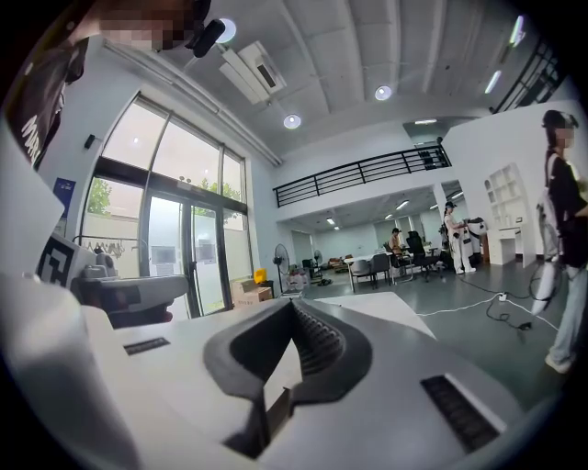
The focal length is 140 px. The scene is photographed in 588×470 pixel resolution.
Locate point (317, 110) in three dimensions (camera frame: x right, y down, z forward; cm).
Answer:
(82.9, -431.9, 394.0)

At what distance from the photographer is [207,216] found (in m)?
2.621

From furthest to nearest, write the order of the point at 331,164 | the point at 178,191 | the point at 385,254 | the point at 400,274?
the point at 331,164 → the point at 400,274 → the point at 385,254 → the point at 178,191

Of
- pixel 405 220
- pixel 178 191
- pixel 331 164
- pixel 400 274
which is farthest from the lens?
pixel 405 220

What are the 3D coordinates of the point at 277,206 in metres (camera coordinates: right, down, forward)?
(-0.601, -0.932, 4.991)

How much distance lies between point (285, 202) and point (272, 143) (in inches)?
104.86

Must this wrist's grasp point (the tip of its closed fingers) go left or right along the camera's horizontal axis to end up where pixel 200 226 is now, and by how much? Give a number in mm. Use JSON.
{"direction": "left", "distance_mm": 1868}

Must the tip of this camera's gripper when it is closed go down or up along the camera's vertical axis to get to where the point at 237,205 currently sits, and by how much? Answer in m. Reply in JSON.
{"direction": "up", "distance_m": 0.747}

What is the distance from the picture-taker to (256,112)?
3.603 metres

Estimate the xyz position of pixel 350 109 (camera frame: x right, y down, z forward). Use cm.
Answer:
(207.7, -449.8, 387.1)

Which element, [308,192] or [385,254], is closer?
[385,254]

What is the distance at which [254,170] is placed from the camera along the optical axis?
4.071 m

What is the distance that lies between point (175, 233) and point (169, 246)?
0.851 feet

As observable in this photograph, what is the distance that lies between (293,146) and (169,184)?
438.0 centimetres

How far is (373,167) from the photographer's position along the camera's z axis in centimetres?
370.8

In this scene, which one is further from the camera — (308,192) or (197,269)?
(308,192)

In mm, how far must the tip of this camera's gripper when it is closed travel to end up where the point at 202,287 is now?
2896

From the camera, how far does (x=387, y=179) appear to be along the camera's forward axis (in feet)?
11.174

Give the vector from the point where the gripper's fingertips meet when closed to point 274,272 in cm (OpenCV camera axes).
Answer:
(-58.6, 116.4, 385.4)

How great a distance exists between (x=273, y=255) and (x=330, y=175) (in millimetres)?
3150

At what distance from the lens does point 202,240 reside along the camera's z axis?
2433 mm

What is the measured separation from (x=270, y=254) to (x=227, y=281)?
155.6 cm

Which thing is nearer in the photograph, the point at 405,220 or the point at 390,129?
the point at 390,129

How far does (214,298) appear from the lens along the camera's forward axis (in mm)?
2378

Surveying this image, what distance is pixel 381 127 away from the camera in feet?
11.777

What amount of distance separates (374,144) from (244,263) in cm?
538.3

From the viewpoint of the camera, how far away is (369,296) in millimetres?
855
